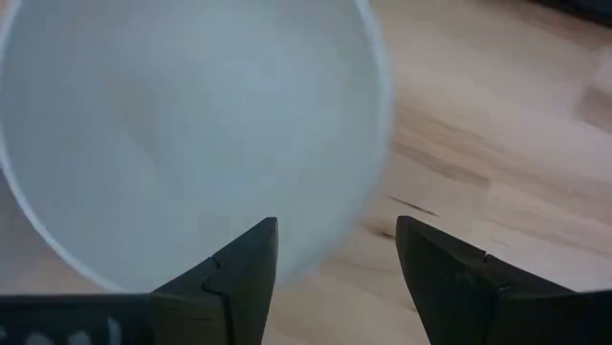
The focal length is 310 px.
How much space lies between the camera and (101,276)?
0.120 metres

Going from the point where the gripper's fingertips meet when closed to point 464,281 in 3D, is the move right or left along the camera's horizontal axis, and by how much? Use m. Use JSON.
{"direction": "right", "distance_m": 0.024}

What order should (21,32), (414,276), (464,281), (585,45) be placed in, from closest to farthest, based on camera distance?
(464,281) → (414,276) → (21,32) → (585,45)

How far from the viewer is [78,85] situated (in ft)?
0.474

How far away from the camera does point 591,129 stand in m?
0.165

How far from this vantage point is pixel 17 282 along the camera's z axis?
20.3 cm

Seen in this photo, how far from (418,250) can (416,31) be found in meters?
0.132

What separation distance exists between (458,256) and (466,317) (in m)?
0.013

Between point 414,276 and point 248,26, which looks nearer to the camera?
point 414,276

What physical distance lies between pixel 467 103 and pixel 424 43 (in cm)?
4.1

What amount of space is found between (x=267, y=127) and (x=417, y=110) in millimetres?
85

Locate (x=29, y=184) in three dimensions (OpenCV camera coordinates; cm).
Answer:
(-11.1, 0.4, 12.3)

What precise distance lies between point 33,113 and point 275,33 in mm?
118

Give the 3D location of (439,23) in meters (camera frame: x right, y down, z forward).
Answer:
(0.072, -0.082, 0.169)

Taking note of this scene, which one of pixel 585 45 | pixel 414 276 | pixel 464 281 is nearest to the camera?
pixel 464 281

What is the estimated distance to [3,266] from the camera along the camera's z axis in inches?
7.99

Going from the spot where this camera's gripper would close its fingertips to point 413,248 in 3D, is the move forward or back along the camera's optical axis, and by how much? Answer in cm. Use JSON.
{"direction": "back", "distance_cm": 1.8}

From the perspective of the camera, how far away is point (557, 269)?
17.2 centimetres

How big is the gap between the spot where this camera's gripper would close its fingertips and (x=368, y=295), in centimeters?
9.4

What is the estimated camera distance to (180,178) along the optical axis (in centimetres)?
17.4

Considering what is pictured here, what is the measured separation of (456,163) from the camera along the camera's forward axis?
0.173 metres

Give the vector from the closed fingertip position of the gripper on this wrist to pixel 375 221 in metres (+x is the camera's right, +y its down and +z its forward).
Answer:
(0.028, 0.009, 0.070)

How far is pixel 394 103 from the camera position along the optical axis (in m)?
0.174

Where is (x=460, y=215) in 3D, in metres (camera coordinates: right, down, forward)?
(0.086, 0.023, 0.175)

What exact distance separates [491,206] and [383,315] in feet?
0.288

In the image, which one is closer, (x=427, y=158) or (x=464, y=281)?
(x=464, y=281)
